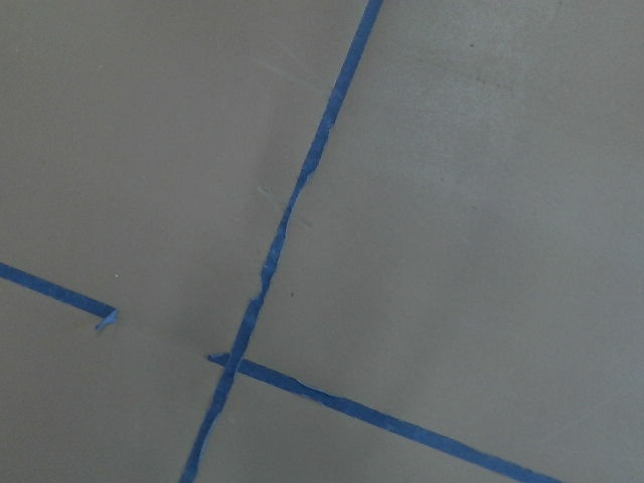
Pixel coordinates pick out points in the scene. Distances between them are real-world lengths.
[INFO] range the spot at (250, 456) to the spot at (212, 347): 7.6 cm
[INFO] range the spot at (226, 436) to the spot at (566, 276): 25.1 cm
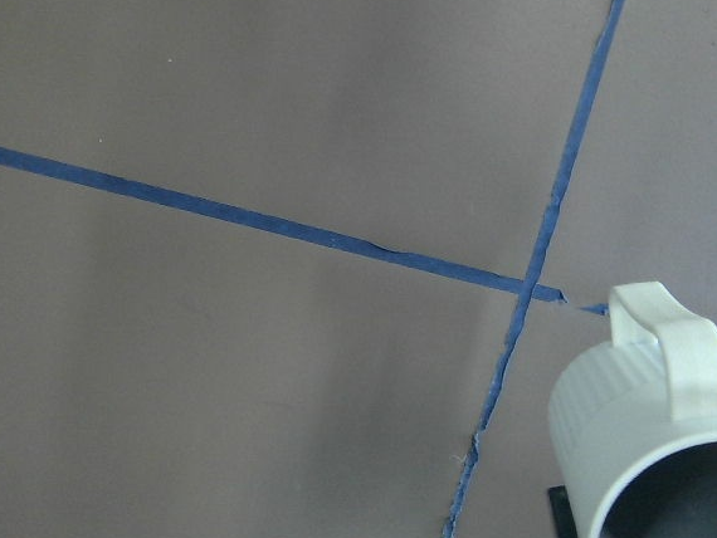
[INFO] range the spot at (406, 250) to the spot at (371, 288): 3.3 cm
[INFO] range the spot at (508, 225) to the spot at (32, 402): 32.1 cm
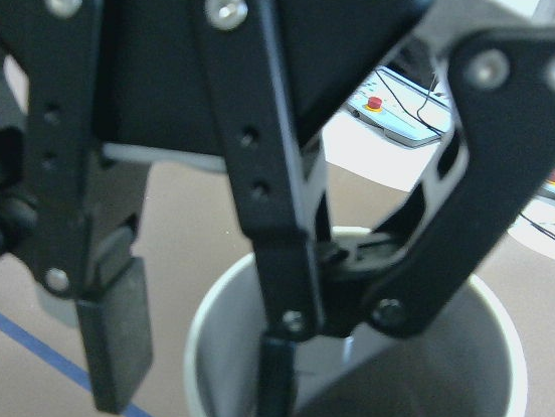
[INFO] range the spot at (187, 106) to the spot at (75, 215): 3.1 cm
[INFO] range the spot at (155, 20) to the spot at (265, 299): 5.4 cm
